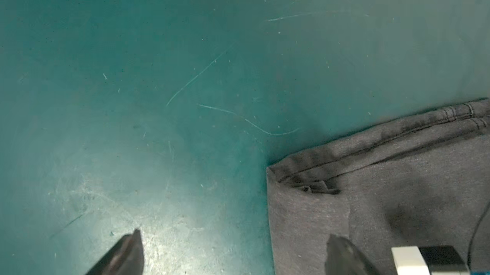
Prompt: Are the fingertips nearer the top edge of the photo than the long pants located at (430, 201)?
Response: No

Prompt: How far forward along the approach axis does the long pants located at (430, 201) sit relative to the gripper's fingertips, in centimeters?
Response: Approx. 14.8 centimeters

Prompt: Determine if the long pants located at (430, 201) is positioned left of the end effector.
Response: No

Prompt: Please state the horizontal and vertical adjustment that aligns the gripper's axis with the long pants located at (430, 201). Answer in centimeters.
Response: 21.1 centimeters right and 12.6 centimeters down

